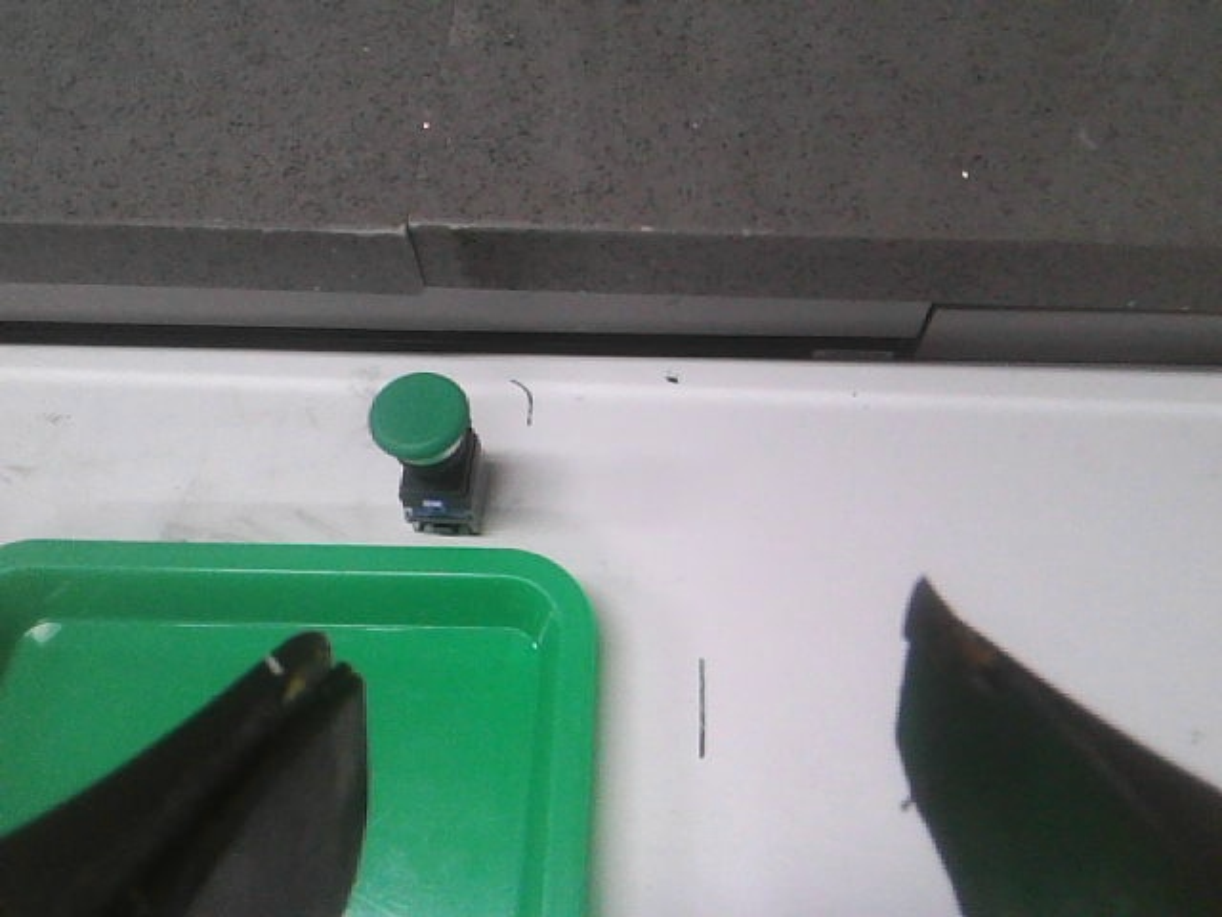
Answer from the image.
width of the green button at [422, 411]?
~4 cm
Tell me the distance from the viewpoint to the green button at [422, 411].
~35 cm
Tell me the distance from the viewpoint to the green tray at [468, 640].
~38 cm
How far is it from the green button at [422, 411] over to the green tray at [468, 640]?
~10 cm
